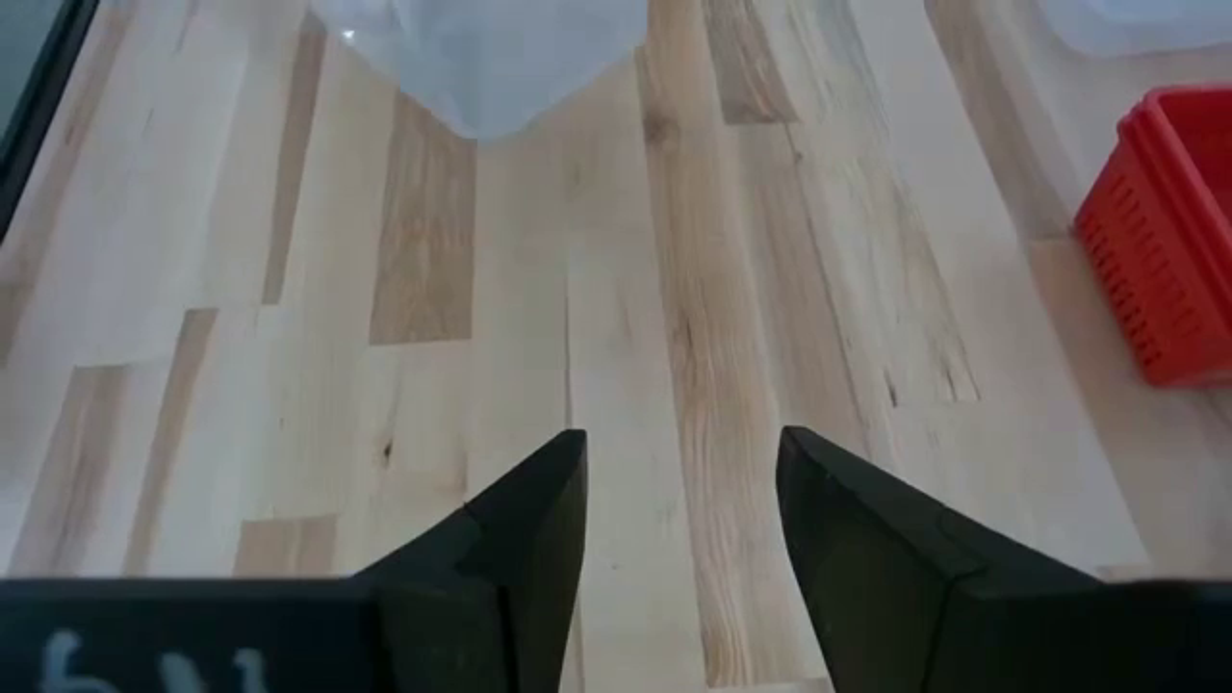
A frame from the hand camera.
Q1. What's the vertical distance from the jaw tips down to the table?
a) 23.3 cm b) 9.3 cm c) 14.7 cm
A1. c

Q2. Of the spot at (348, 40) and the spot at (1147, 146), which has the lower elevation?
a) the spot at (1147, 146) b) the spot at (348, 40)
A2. b

